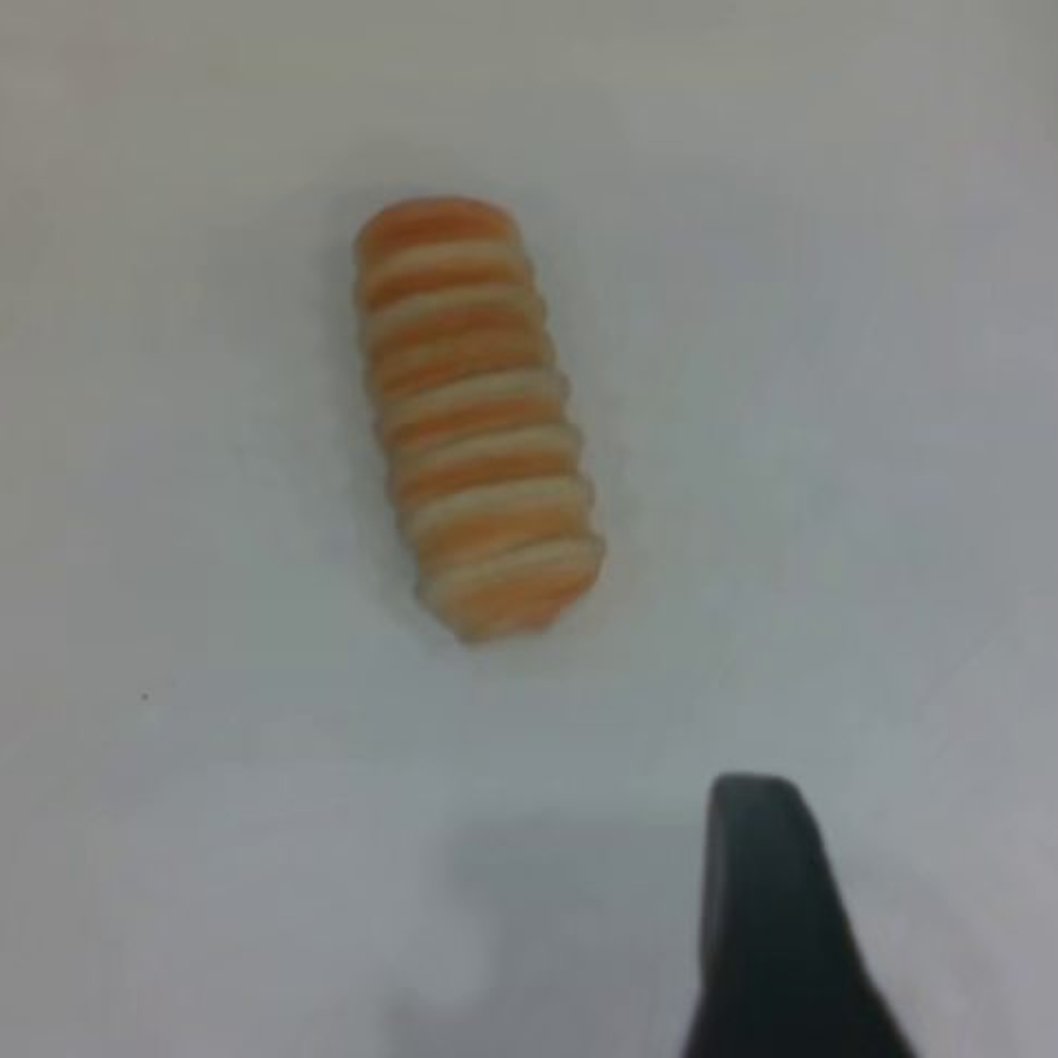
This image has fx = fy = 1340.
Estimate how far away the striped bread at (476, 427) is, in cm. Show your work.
Real span ≈ 14.6 cm
Edges: (429, 199), (519, 631)
Span in pixels = √((519 − 429)² + (631 − 199)²) = 441 px
Depth = focal length × real span / span in pixels = 1340 × 14.6 / 441 = 44.4 cm
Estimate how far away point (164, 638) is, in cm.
42.8
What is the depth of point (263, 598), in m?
0.434
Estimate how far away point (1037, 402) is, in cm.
48.2
